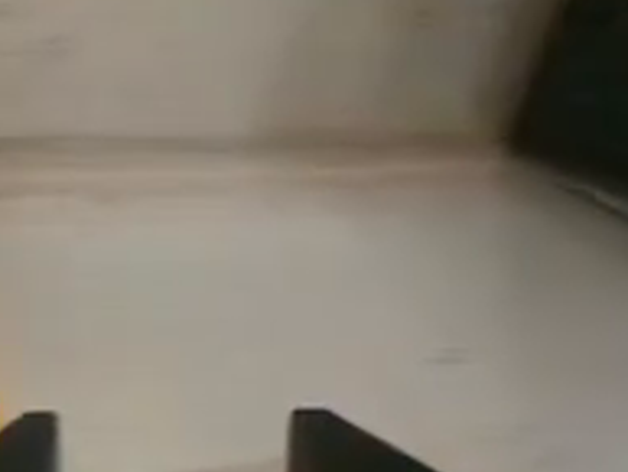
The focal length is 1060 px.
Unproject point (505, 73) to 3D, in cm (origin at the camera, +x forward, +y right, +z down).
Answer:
(20.1, 3.3, -2.9)

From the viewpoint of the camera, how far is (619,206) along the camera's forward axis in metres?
0.173

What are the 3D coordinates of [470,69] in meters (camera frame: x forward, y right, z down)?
(0.197, 0.026, -0.029)

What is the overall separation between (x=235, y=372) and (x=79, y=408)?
2.9 centimetres

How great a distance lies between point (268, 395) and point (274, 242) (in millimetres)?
27

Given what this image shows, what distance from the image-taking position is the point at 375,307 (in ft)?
0.642

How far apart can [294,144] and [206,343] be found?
36 mm

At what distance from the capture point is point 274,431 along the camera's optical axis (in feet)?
0.619

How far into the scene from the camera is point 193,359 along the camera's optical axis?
0.577 feet

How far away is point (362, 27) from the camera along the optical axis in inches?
7.17

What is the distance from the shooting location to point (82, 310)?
0.533 ft

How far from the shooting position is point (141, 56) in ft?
0.526

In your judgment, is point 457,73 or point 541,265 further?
point 541,265

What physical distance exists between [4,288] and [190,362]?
0.036 m

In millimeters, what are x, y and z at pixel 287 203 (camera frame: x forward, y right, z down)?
(180, -5, -5)

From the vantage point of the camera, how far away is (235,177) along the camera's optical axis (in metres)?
0.174

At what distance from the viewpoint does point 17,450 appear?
3.50 inches

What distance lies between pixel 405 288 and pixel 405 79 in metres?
0.037

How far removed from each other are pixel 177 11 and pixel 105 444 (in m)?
0.070

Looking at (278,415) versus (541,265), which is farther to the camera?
(541,265)
